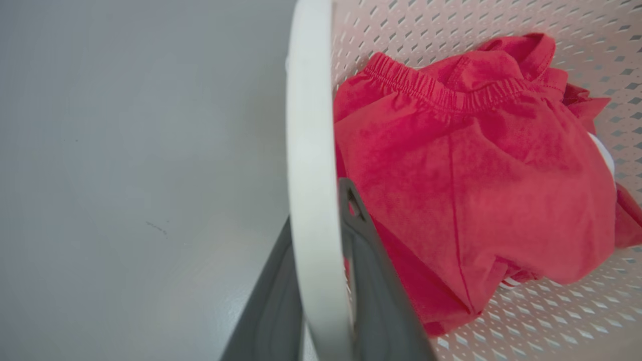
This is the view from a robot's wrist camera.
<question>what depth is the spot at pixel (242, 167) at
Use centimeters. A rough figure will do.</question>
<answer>19</answer>
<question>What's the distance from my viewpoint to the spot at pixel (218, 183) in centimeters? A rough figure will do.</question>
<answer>19</answer>
